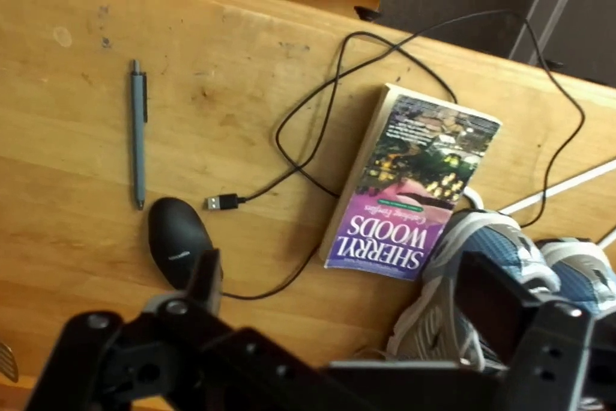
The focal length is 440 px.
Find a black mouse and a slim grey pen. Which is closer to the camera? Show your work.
Black mouse: at (180, 241), depth ≈ 42.5 cm
Slim grey pen: at (137, 76), depth ≈ 37.9 cm
Comparison: 37.9 < 42.5
Answer: slim grey pen
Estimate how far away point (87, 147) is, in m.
0.413
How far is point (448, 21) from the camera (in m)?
0.978
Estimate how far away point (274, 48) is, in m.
0.378
